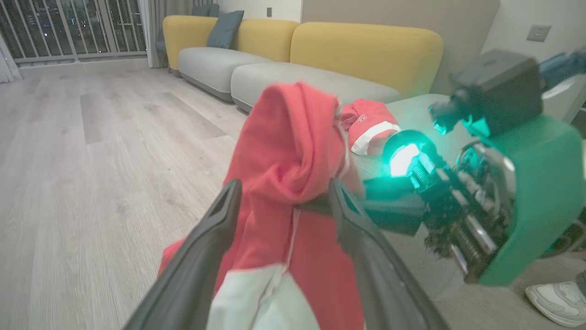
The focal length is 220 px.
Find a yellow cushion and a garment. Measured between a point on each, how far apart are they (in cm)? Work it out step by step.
Yellow cushion: pixel (389, 55), depth ~ 140.9 cm
Garment: pixel (369, 122), depth ~ 60.1 cm
Difference across the image ~ 69.6 cm
Depth difference = 140.9 - 60.1 = 80.8 cm
Total distance = sqrt(difference across the image**2 + depth difference**2) = sqrt(69.6**2 + 80.8**2) = 106.6 cm
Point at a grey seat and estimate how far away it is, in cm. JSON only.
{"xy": [253, 76], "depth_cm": 161.3}
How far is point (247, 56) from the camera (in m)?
2.12
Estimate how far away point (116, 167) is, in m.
1.10
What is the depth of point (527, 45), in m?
1.31
